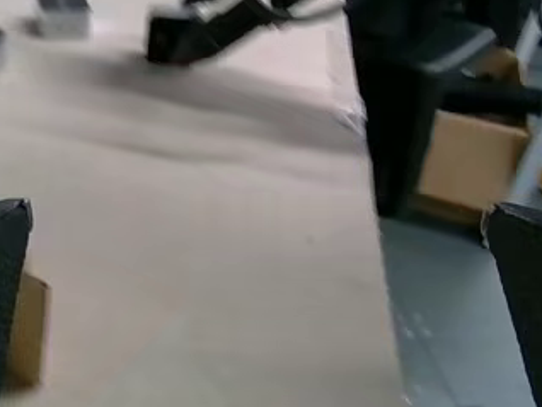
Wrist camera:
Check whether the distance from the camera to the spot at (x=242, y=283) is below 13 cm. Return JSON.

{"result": false}

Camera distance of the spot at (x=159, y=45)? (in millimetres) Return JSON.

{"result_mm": 477}

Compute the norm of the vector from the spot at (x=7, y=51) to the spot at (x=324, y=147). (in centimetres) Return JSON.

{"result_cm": 23.7}

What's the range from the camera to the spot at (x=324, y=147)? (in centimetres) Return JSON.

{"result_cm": 42.6}

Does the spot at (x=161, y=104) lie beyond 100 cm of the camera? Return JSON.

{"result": false}

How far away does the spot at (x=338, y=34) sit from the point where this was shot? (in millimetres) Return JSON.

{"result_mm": 596}

